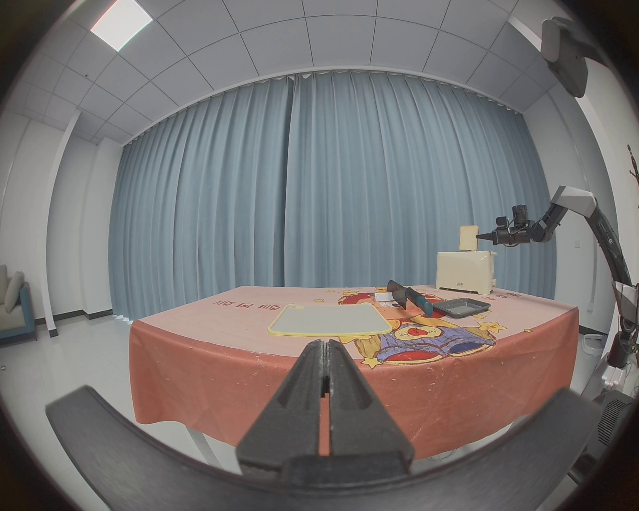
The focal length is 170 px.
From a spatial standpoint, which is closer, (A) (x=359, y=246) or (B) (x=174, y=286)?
(A) (x=359, y=246)

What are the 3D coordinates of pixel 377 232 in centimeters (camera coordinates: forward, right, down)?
(124.8, 43.7, -16.5)

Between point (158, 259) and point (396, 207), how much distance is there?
235.6cm

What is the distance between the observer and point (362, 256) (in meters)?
1.26

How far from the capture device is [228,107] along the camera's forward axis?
1395 mm

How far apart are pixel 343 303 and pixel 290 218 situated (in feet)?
3.00

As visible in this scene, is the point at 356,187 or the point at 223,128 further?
the point at 223,128

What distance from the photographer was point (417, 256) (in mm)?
1201

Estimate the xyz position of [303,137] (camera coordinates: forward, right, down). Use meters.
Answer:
(1.318, -0.136, -0.997)

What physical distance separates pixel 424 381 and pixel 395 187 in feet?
4.42

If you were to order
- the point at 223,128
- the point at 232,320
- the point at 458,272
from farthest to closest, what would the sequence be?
the point at 223,128 → the point at 458,272 → the point at 232,320

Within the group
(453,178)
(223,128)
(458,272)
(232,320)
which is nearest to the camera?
(232,320)

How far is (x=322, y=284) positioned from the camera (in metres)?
1.30

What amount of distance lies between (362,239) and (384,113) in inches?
47.63

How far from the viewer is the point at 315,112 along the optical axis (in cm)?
128.8

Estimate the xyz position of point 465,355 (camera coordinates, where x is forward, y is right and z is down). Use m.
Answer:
(0.192, 0.223, 0.154)

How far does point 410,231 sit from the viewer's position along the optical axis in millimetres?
1236

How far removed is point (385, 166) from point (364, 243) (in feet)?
2.16

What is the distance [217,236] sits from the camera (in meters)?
1.37

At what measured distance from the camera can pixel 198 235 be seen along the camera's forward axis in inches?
54.98

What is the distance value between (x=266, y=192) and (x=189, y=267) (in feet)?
3.34

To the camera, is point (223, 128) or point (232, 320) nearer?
point (232, 320)

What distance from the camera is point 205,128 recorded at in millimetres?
1425
